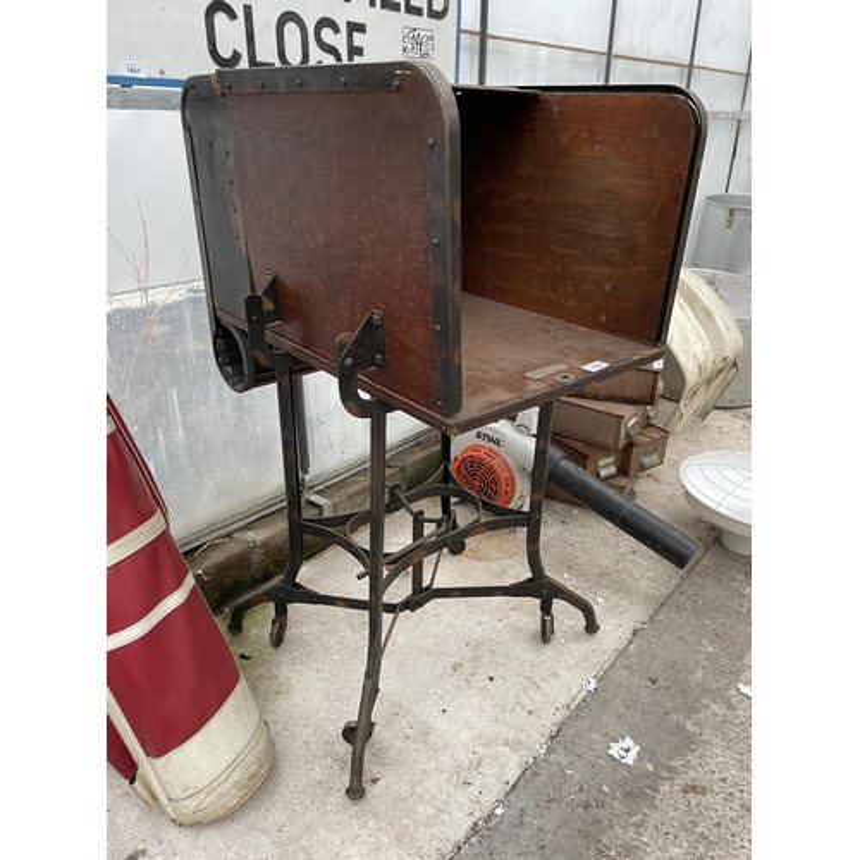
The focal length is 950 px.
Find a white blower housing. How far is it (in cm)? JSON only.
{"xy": [497, 460], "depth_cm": 207.0}
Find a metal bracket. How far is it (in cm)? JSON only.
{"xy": [362, 360], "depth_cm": 125.0}
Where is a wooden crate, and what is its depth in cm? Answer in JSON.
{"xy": [645, 451], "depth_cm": 237.1}
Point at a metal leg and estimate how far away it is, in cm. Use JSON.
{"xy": [374, 602], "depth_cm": 153.9}
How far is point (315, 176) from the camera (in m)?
1.237
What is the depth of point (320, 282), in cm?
129.8
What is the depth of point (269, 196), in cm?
132.1
